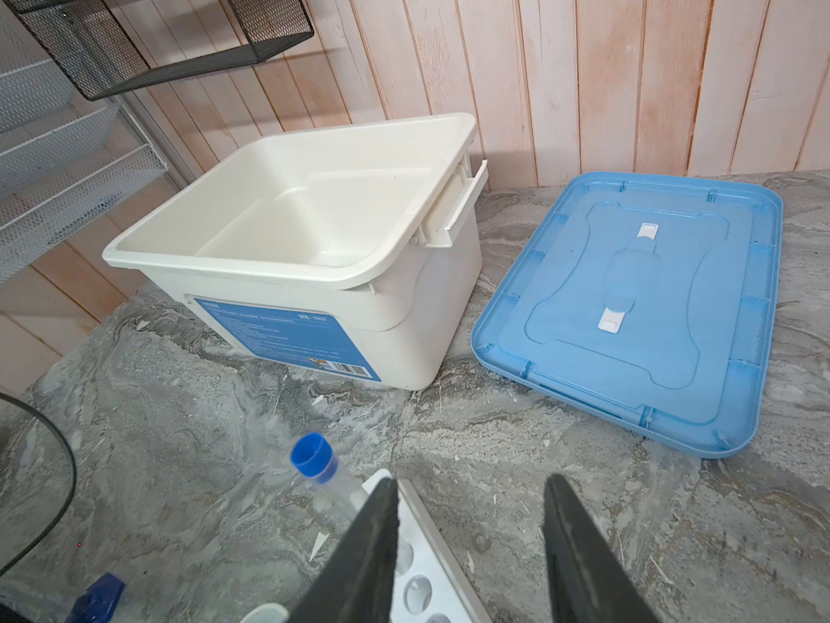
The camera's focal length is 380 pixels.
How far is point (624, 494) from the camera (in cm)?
27.6
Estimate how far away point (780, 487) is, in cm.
25.7
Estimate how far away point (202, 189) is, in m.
0.440
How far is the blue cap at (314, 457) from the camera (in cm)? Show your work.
Physical size ~ 2.2 cm
Edges: (298, 441), (332, 475)
Size in pixels = sqrt((332 - 298)**2 + (475 - 441)**2) = 48 px
Distance = focal length * physical size / size in pixels = 380 * 2.2 / 48 = 17.4 cm
